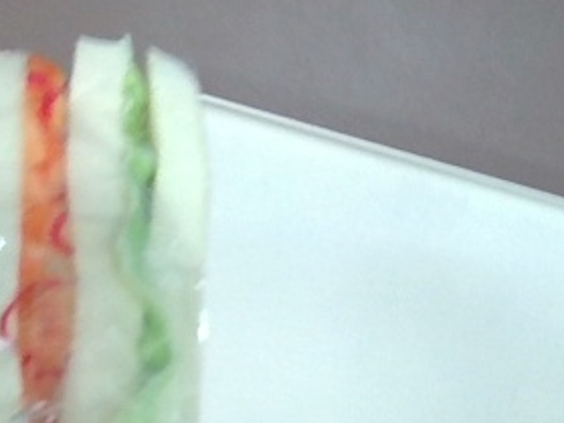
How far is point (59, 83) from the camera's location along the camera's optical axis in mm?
140

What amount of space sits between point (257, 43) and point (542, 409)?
0.332 meters

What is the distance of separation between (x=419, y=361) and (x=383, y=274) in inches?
2.71

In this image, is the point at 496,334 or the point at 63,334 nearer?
the point at 63,334

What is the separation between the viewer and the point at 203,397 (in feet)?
1.720

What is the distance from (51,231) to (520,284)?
0.495m

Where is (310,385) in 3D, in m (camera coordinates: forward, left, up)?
(0.544, -0.018, -0.120)

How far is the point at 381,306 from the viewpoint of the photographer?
1.803 feet

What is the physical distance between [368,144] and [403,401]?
0.597 ft

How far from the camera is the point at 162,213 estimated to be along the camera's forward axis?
0.129 metres

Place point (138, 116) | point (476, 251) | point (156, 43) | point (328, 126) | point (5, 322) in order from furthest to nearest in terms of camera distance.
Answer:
point (476, 251) > point (328, 126) > point (156, 43) > point (138, 116) > point (5, 322)

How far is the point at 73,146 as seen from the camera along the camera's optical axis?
13.1 centimetres

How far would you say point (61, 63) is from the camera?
0.477 m

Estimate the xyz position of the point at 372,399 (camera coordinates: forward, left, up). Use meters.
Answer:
(0.557, -0.062, -0.131)

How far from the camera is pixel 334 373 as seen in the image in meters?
0.547

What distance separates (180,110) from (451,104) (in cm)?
42.9

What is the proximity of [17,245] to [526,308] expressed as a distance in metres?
0.506

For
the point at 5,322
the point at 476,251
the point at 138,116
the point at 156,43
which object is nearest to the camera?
the point at 5,322

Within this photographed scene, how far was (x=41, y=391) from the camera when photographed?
0.368ft

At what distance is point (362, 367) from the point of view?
0.552m

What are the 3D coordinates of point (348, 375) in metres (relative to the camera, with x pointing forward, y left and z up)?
(0.550, -0.045, -0.113)

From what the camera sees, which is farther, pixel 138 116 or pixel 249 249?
pixel 249 249

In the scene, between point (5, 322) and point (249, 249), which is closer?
point (5, 322)
